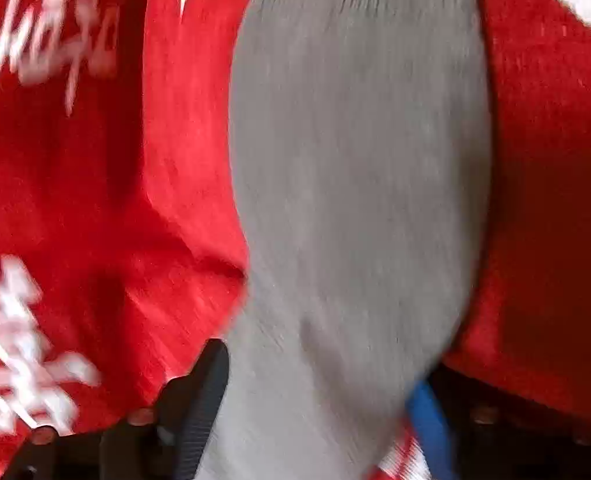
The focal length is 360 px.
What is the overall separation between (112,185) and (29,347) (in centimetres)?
18.9

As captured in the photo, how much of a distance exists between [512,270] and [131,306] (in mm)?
355

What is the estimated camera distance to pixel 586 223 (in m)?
0.06

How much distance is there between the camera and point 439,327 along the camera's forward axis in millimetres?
99

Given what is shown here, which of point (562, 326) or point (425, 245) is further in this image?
point (425, 245)

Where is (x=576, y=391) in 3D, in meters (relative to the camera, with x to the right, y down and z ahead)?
(0.078, 0.042, 0.070)

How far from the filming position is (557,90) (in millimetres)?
61

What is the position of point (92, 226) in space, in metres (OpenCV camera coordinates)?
(-0.206, -0.016, 0.324)

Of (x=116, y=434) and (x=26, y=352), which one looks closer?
(x=116, y=434)

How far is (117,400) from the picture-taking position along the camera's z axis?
0.34 meters

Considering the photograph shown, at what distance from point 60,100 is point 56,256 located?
0.503 feet

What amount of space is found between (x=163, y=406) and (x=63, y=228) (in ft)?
1.01

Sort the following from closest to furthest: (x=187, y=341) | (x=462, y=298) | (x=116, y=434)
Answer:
(x=116, y=434) → (x=462, y=298) → (x=187, y=341)

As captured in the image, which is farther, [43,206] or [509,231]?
[43,206]

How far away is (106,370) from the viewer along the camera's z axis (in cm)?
33.8

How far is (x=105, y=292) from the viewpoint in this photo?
33.3cm

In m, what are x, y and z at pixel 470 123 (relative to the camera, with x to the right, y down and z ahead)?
(0.043, -0.030, 0.079)

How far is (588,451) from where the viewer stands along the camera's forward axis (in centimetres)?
4.7

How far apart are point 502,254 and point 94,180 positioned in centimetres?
35.3

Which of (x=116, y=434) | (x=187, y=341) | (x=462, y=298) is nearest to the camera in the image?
(x=116, y=434)

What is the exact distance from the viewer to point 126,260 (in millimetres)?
329

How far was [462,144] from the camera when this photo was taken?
82 millimetres

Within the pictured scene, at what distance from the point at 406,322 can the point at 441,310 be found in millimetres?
13
